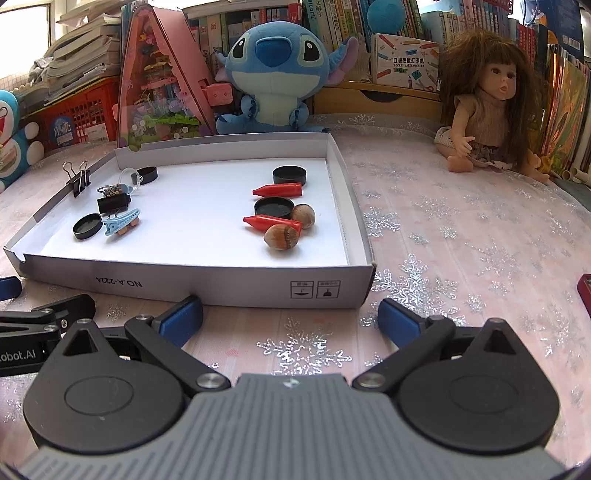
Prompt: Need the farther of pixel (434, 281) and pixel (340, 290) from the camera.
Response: pixel (434, 281)

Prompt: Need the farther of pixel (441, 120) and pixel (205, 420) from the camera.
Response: pixel (441, 120)

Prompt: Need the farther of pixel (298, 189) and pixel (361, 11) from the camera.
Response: pixel (361, 11)

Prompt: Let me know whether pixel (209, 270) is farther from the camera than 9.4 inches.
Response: nope

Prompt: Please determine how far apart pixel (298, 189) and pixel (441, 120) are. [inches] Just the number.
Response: 13.5

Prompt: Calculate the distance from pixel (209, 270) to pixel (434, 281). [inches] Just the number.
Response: 5.8

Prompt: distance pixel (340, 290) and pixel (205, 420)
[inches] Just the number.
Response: 4.4

